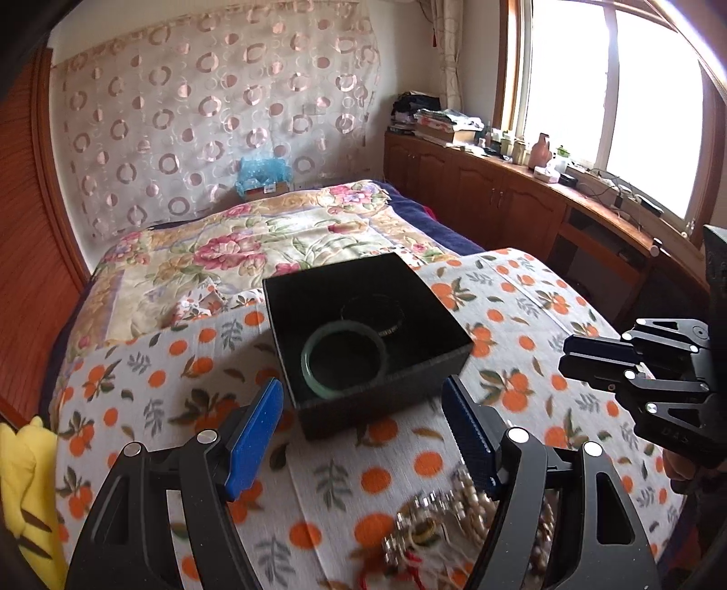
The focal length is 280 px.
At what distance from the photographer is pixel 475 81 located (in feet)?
4.526

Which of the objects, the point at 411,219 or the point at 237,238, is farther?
the point at 411,219

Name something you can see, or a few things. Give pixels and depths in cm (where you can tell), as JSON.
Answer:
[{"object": "yellow plush toy", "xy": [27, 489]}, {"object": "floral quilt", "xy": [272, 226], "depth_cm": 105.0}, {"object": "dark bracelet", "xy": [373, 312]}, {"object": "orange-print cloth", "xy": [522, 317], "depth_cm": 28.7}, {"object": "green jade bangle", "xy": [345, 360]}, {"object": "black open box", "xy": [376, 395], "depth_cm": 16.5}]

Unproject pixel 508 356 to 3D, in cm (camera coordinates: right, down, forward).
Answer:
(14.3, 4.7, 24.6)

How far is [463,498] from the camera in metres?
0.149

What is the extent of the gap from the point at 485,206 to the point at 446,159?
40.8cm

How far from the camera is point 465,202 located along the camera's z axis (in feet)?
4.961

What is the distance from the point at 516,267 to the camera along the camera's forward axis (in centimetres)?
36.7

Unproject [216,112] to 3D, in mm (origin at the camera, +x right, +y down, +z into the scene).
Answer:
(-936, -1258, 1278)

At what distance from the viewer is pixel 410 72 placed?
1600 millimetres

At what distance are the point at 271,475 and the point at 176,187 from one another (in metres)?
1.980

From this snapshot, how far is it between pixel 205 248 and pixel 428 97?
73.17 inches

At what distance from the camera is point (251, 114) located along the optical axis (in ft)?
4.634

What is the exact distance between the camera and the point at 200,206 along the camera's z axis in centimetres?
161.9

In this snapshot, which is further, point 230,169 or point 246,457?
point 230,169

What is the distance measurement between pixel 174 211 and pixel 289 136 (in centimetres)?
96.1

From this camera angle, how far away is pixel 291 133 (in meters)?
1.630

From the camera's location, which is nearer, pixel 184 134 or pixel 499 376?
pixel 499 376
